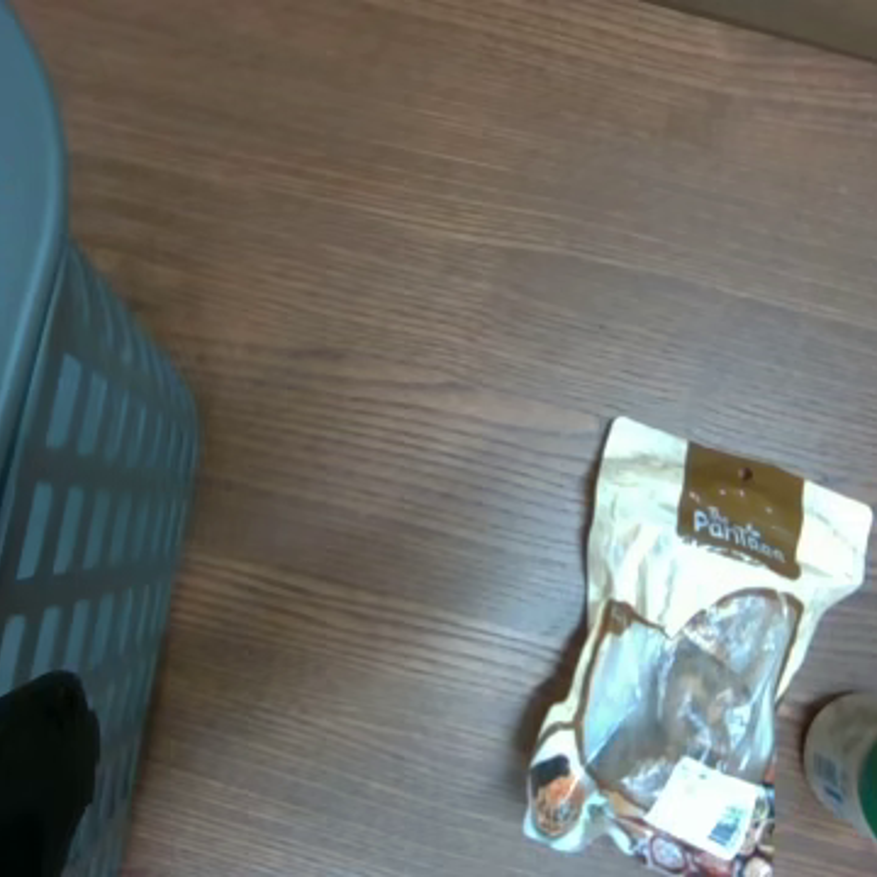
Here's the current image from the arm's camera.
> With fingertips that can travel 500 mm in a straight line, would the gripper fail to reach the tissue packet at (729, 544)?
no
> which way would the printed barcode at (722, 831) have to go, left or right, to be in the middle of the frame horizontally?
left
> If the robot picked up the tissue packet at (729, 544) and carried it over to the printed barcode at (722, 831), would it move up or down in the image?
down
